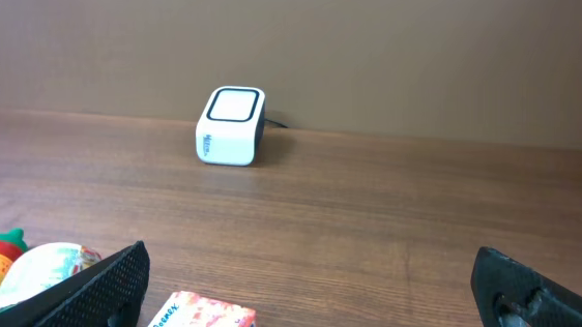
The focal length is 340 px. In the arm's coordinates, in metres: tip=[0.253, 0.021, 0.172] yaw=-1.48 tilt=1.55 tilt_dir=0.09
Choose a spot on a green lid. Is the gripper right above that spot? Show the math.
Green lid: pixel (13, 237)
Spot straight below the gripper: below the picture
Offset right in the picture ~ -0.272 m
Offset up in the picture ~ 0.167 m
Picture right, in the arm's axes = (cos(yaw), sin(yaw)) = (cos(-1.48), sin(-1.48)) = (0.091, -0.996)
Picture up, in the arm's axes = (-sin(yaw), cos(yaw)) = (0.996, 0.091)
Move = offset right * picture right + offset up * picture up = -0.272 * (0.091, -0.996) + 0.167 * (0.996, 0.091) = (0.142, 0.286) m
Target = tip + move = (0.253, 0.021) + (0.142, 0.286) = (0.395, 0.307) m
Distance to move = sqrt(0.142**2 + 0.286**2) = 0.319 m
Lined up (within 0.02 m)? 0.319 >= 0.02, so no
